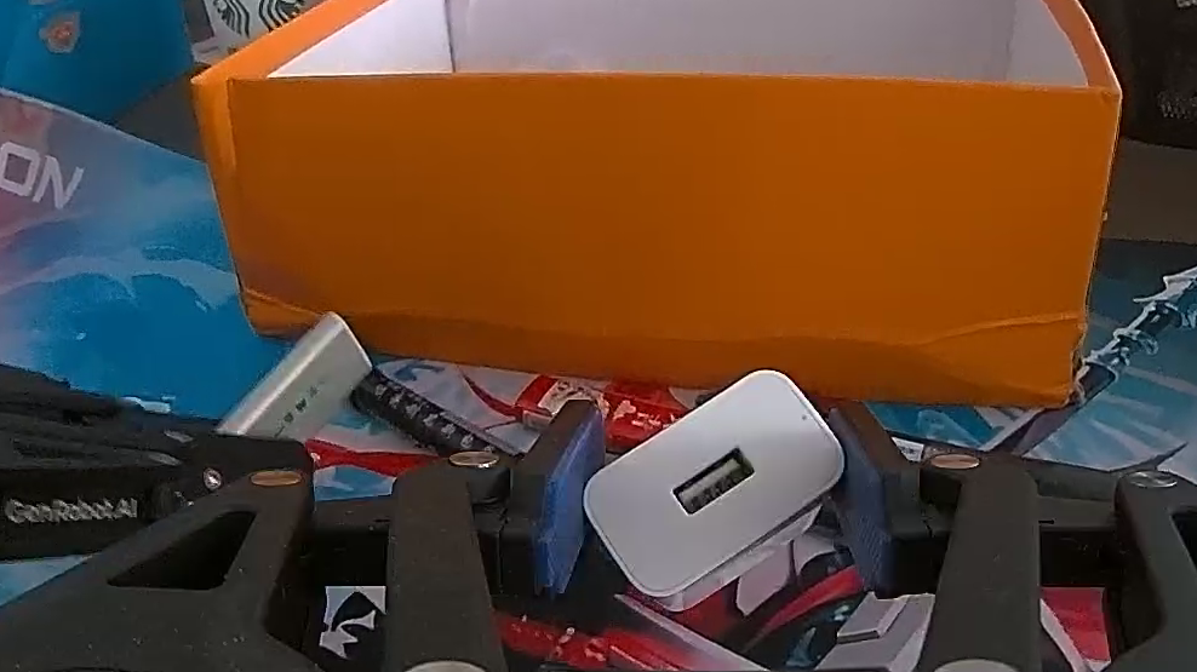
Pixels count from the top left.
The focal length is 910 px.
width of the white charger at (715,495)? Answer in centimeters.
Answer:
2.2
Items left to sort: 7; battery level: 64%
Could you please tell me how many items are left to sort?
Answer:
7 items
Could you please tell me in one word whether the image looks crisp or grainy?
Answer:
Grainy
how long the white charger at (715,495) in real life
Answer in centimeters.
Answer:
3.7
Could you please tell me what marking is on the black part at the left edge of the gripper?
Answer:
It has light lettering that appears to read "GenRobot.AI".
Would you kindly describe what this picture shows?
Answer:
A black gripper with blue pads is around a white USB charger in front of an open orange box on a colorful printed surface.
